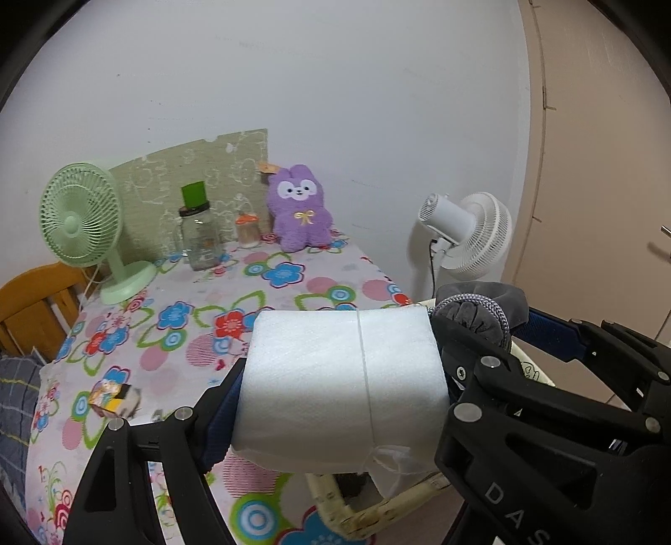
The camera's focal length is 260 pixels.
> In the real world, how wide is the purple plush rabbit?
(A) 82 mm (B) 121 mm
B
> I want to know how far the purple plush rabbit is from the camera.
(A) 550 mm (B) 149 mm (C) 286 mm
A
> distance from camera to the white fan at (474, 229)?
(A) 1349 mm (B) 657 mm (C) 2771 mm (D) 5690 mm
B
